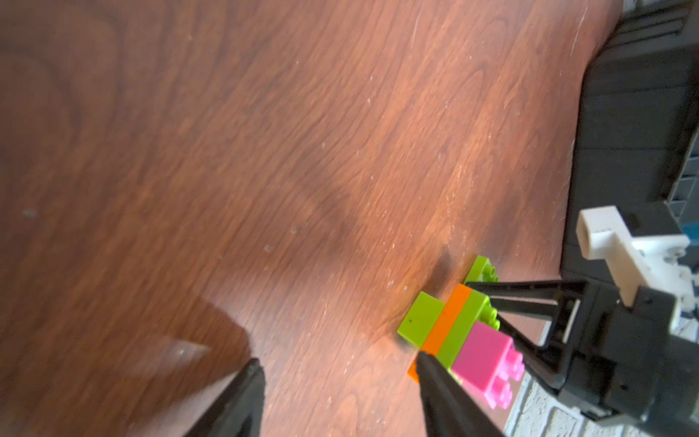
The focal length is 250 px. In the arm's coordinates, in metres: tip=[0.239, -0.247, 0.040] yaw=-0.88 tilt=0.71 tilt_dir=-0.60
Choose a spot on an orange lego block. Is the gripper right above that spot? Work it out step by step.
Orange lego block: at (462, 292)
Going straight down, the gripper lands at: (306, 326)
Gap right in the image ≈ 0.101 m
Gap up in the image ≈ -0.010 m (as if seen from straight overhead; perspective puts the point's pixel above the landing spot)
Image right, in the arm's axes = (cos(yaw), sin(yaw)) = (cos(-0.88), sin(-0.88)) = (0.637, -0.771)
Image up, in the arm's axes = (-sin(yaw), cos(yaw)) = (0.771, 0.637)
Move = gap right * image right + gap up * image up = 0.101 * (0.637, -0.771) + (-0.010) * (0.771, 0.637) = (0.057, -0.084) m
New position = tip + move = (0.239, -0.247) + (0.057, -0.084) = (0.296, -0.331) m
Distance to move = sqrt(0.057^2 + (-0.084)^2) = 0.102 m
Lined up (within 0.02 m)? 0.102 >= 0.02, so no
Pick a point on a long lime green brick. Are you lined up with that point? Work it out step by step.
Long lime green brick: at (426, 310)
Going straight down, the gripper lands at: (306, 326)
Gap right in the image ≈ 0.083 m
Gap up in the image ≈ -0.022 m (as if seen from straight overhead; perspective puts the point's pixel above the landing spot)
Image right, in the arm's axes = (cos(yaw), sin(yaw)) = (cos(-0.88), sin(-0.88)) = (0.637, -0.771)
Image up, in the arm's axes = (-sin(yaw), cos(yaw)) = (0.771, 0.637)
Move = gap right * image right + gap up * image up = 0.083 * (0.637, -0.771) + (-0.022) * (0.771, 0.637) = (0.036, -0.078) m
New position = tip + move = (0.239, -0.247) + (0.036, -0.078) = (0.275, -0.325) m
Distance to move = sqrt(0.036^2 + (-0.078)^2) = 0.086 m
Lined up (within 0.02 m)? 0.086 >= 0.02, so no
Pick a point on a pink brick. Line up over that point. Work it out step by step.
Pink brick: at (489, 360)
Going straight down, the gripper lands at: (306, 326)
Gap right in the image ≈ 0.085 m
Gap up in the image ≈ -0.032 m
Image right, in the arm's axes = (cos(yaw), sin(yaw)) = (cos(-0.88), sin(-0.88)) = (0.637, -0.771)
Image up, in the arm's axes = (-sin(yaw), cos(yaw)) = (0.771, 0.637)
Move = gap right * image right + gap up * image up = 0.085 * (0.637, -0.771) + (-0.032) * (0.771, 0.637) = (0.029, -0.086) m
New position = tip + move = (0.239, -0.247) + (0.029, -0.086) = (0.268, -0.333) m
Distance to move = sqrt(0.029^2 + (-0.086)^2) = 0.091 m
Already lined up (within 0.02 m)? 0.091 >= 0.02, so no
